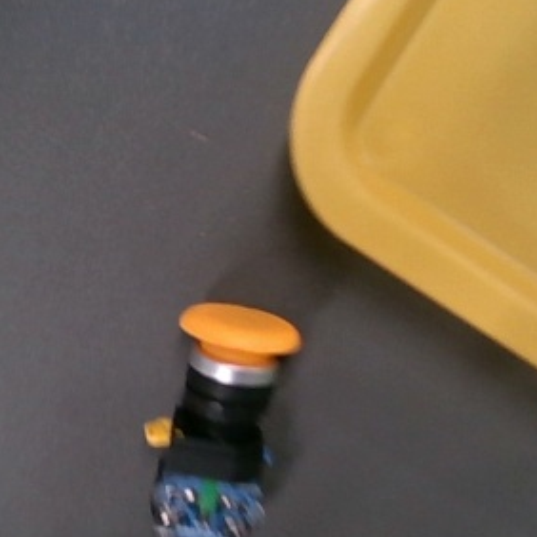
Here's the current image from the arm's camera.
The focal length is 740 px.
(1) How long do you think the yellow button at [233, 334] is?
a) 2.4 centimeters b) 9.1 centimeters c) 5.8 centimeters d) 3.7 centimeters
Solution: d
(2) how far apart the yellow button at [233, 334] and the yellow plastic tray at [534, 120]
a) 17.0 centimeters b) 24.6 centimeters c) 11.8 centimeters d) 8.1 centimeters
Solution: c
